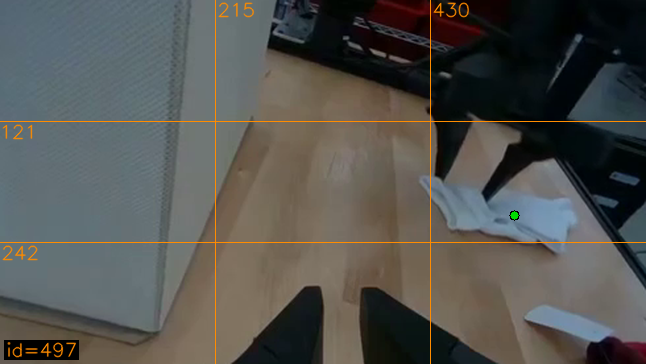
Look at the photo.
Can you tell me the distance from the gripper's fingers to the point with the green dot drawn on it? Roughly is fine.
about 14 inches
